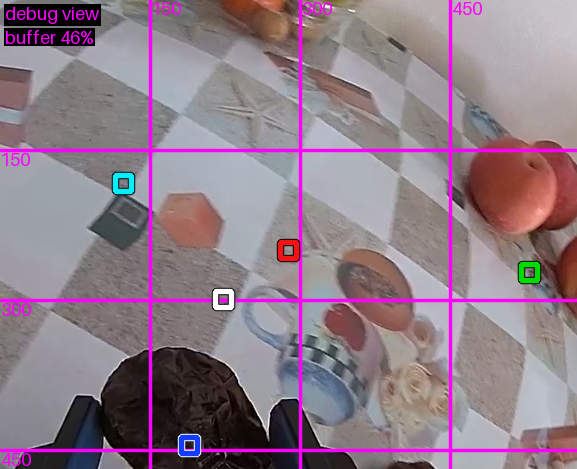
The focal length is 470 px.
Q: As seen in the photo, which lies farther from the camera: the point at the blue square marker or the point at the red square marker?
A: the point at the red square marker
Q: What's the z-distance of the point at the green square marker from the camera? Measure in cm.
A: 33.3 centimeters
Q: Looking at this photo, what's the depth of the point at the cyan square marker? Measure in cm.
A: 19.3 centimeters
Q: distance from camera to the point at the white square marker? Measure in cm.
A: 19.2 centimeters
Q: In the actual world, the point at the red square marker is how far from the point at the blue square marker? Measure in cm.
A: 13.6 centimeters
